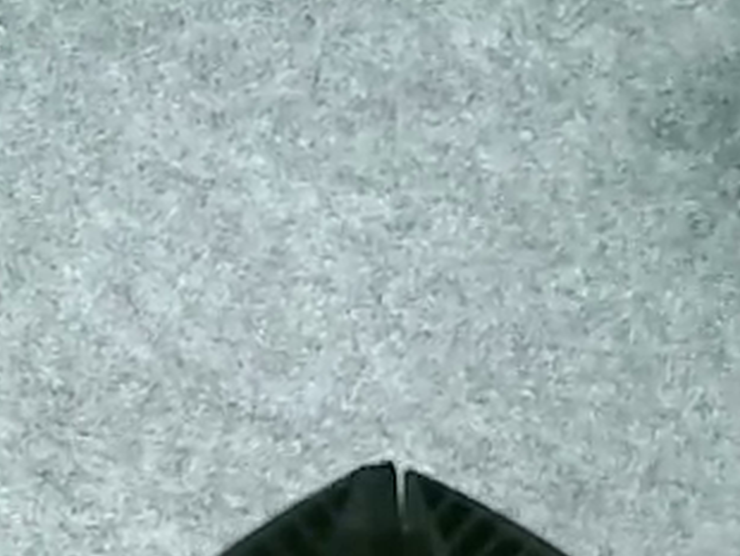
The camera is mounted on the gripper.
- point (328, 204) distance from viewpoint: 25 centimetres
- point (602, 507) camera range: 24 centimetres
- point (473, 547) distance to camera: 11 centimetres
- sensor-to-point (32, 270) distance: 27 centimetres
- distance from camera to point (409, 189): 24 centimetres
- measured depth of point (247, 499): 26 centimetres
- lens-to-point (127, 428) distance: 27 centimetres
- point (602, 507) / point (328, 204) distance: 9 centimetres
